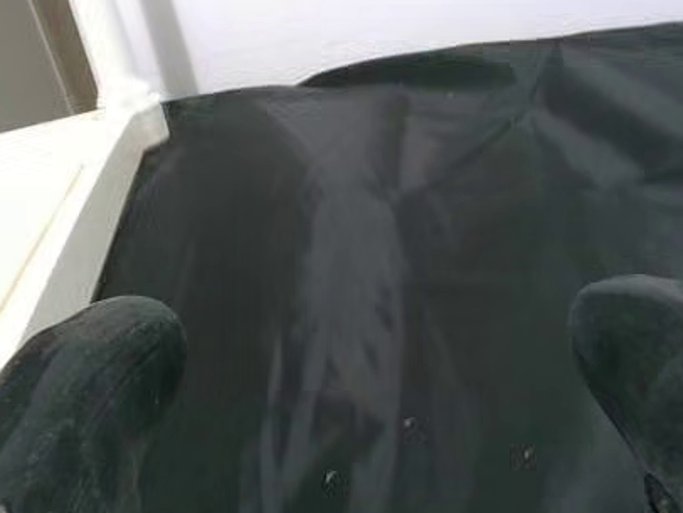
[request] camera to the point at x=286, y=93 distance pls
Use centimetres. Leave out the unit.
[reply] 48.7
[request] Report the point-to-point distance between the point at x=249, y=497 and the point at x=79, y=343. Use centimetres. Leave out the unit.
[reply] 12.3
[request] Does the point at x=439, y=312 lie farther from the camera than the point at x=79, y=343?
[reply] Yes
[request] The point at x=249, y=497 vs the point at x=202, y=268: is the first one farther from the camera?
[reply] No
[request] Is the point at x=487, y=312 less than 50 cm away from where the picture was taken?
[reply] Yes
[request] Not the pixel distance, the real one: how far is the point at x=487, y=312 from the point at x=439, y=312 in centimetres? Leave out the unit.
[reply] 1.7
